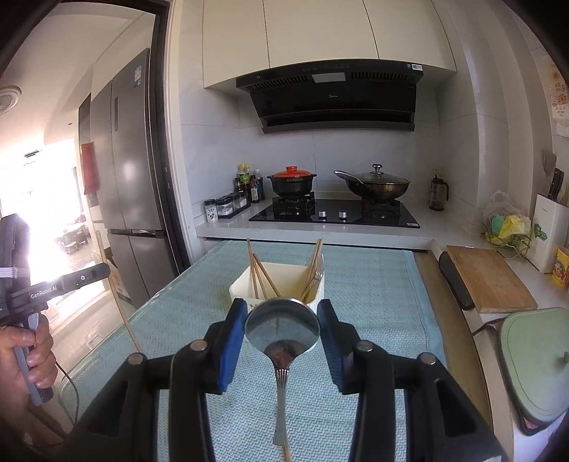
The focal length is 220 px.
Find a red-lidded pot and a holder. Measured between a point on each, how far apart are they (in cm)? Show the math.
Red-lidded pot: pixel (292, 181), depth ≈ 100.1 cm
Holder: pixel (242, 288), depth ≈ 42.0 cm
Offset in the image plane ≈ 40.8 cm
Depth offset = 100.1 - 42.0 = 58.1 cm
Distance = √(offset in the image plane² + depth offset²) = √(40.8² + 58.1²) = 71.0 cm
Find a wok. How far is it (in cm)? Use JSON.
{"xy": [376, 185], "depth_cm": 82.0}
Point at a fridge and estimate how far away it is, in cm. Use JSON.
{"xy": [131, 160], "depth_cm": 91.4}
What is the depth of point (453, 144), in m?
0.746
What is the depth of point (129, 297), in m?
1.601
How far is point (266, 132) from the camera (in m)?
1.180
